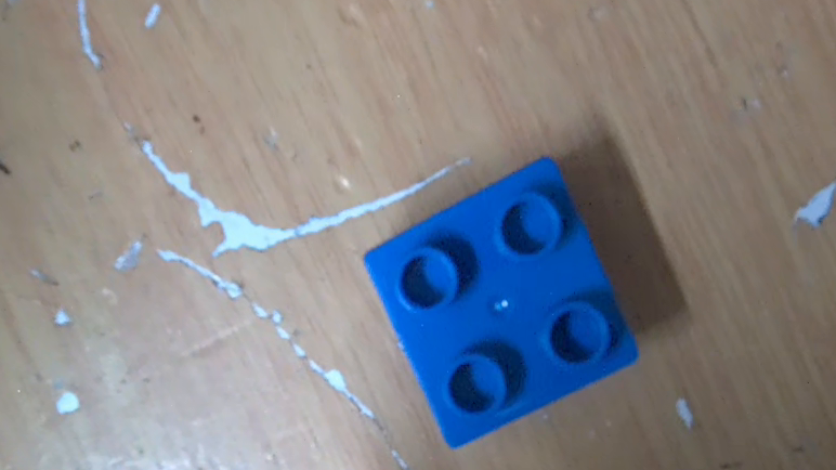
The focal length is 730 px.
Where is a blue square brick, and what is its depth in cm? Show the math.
Pixel: (497, 296)
Opposite edges: (455, 203), (548, 404)
Size in pixels = √((548 − 455)² + (404 − 203)²) = 221 px
Physical size ≈ 3.1 cm
Distance from the camera = focal length × physical size ÷ size in pixels = 730 × 3.1 ÷ 221 = 10.2 cm
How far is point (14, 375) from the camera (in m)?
0.139
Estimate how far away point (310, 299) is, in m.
0.131
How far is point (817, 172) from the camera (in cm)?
11.8
